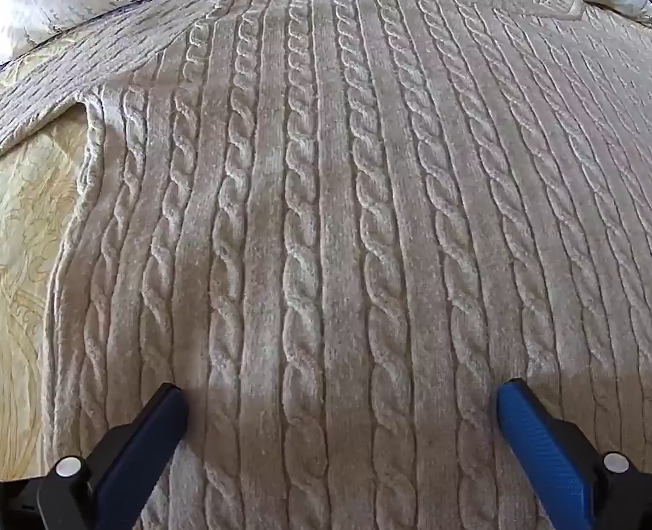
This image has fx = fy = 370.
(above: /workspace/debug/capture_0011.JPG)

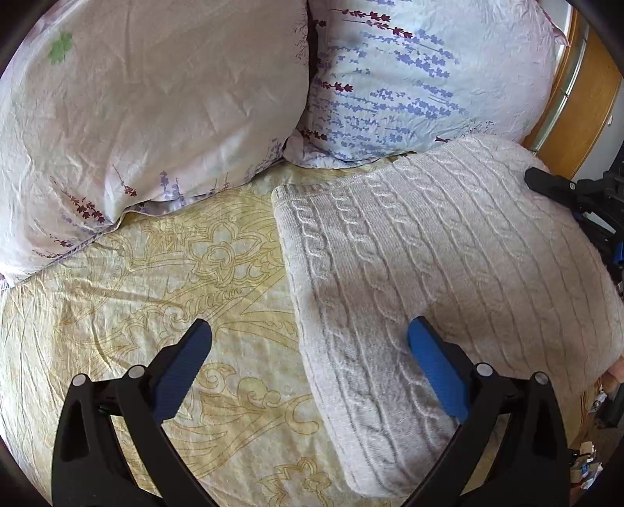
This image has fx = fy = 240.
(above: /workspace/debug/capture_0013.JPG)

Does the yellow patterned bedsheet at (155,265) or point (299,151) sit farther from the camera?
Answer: point (299,151)
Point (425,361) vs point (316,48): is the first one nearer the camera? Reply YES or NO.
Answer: YES
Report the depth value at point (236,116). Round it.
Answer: 6 in
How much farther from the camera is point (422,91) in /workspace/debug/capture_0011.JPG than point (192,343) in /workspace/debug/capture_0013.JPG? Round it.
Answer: 3 in
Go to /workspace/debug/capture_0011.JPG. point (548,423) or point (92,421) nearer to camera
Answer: point (548,423)
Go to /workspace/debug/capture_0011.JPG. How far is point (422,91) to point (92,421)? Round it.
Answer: 7 in
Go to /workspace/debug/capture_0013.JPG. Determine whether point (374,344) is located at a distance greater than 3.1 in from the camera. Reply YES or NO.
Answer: YES
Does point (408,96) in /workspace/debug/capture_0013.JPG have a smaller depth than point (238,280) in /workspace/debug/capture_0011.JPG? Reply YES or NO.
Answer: NO
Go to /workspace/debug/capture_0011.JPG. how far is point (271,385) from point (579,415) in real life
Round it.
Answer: 4 in
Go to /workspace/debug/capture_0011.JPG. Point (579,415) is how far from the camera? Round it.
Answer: 4 in
